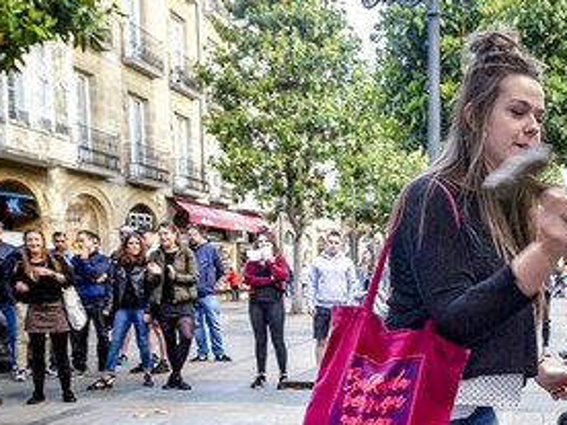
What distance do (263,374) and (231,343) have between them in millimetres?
5326

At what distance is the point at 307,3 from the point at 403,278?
24.4m

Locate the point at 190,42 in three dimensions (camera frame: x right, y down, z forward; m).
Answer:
(-3.25, -6.24, 31.20)

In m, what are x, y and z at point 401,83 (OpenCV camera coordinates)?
(1.98, -2.08, 12.69)

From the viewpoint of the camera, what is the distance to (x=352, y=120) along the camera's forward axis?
2472 cm

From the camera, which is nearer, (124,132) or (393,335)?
(393,335)

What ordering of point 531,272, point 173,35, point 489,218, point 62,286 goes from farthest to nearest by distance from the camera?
point 173,35 → point 62,286 → point 489,218 → point 531,272

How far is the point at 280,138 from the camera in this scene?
2395 cm

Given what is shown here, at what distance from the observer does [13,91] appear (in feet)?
75.4

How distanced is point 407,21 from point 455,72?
3.84ft

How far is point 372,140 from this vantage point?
85.6ft

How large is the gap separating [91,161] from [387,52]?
14879 millimetres

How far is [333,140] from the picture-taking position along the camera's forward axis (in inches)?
962

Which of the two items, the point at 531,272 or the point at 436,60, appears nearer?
the point at 531,272

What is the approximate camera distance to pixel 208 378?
1006 cm

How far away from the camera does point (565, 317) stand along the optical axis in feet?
63.6

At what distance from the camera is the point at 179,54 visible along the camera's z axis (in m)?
30.6

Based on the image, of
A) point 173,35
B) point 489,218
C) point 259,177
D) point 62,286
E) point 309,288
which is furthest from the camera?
point 173,35

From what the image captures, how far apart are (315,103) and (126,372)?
14.5 m

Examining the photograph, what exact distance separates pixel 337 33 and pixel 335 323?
24.2 m

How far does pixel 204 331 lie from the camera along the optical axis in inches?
521

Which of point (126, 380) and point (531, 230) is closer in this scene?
point (531, 230)

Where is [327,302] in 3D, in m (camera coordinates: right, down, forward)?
(0.56, 1.12, 9.38)
